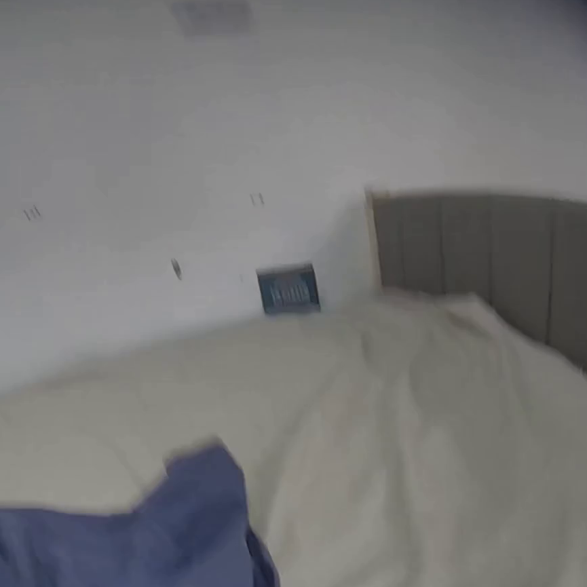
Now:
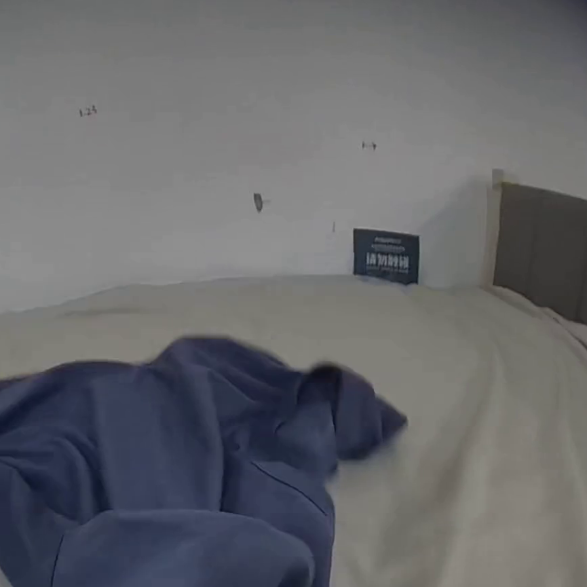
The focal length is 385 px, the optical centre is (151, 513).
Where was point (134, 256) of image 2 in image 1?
[86, 330]
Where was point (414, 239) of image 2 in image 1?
[309, 269]
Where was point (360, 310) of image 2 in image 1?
[258, 342]
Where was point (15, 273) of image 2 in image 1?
out of view
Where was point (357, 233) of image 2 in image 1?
[261, 276]
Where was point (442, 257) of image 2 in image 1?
[336, 276]
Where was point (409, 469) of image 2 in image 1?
[273, 434]
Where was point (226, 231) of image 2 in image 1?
[155, 298]
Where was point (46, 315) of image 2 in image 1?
[24, 388]
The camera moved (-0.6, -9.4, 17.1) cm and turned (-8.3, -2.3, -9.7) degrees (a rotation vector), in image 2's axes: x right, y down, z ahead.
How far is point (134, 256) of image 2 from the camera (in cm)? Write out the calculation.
Match in image 1: (86, 330)
Lens distortion: too large to triangulate
Depth by eye: about 78.6 cm
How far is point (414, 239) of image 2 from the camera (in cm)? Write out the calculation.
Match in image 1: (309, 269)
Lens distortion: too large to triangulate
Depth by eye: about 61.7 cm
